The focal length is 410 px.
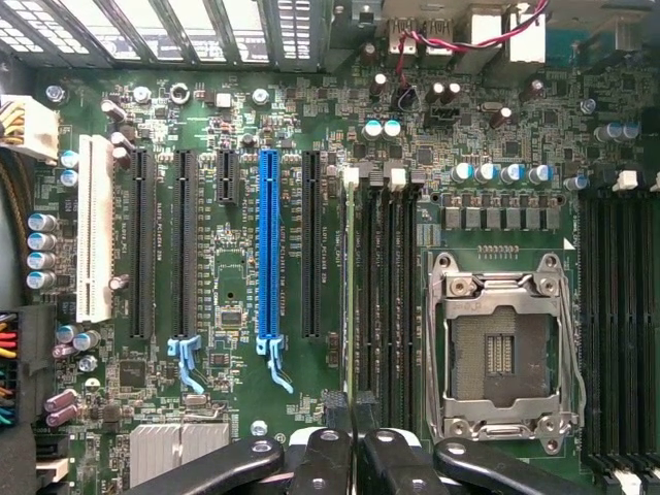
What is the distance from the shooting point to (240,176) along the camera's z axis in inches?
7.96

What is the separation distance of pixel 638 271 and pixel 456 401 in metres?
0.118

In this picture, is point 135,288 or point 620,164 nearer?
point 135,288

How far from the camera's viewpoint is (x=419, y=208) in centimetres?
20.6

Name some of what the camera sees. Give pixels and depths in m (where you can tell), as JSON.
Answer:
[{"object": "CPU socket", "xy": [502, 351], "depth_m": 0.204}, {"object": "ram", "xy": [349, 290]}]

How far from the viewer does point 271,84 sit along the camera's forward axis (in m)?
0.204

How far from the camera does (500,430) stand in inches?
7.90

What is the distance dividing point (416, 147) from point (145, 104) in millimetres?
137

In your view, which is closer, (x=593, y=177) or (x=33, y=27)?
(x=33, y=27)

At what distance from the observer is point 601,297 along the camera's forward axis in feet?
0.685

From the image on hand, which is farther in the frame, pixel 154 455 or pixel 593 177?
pixel 593 177

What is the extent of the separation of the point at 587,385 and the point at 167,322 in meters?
0.215

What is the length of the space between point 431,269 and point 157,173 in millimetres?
144

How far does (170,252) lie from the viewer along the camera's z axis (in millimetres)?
199

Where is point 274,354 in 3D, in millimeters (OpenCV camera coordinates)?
(-25, 48, 190)

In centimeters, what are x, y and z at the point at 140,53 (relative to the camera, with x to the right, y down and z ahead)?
(-8.8, -9.3, 18.7)

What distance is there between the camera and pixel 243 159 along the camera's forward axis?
7.96 inches

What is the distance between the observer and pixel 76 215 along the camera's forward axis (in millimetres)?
196
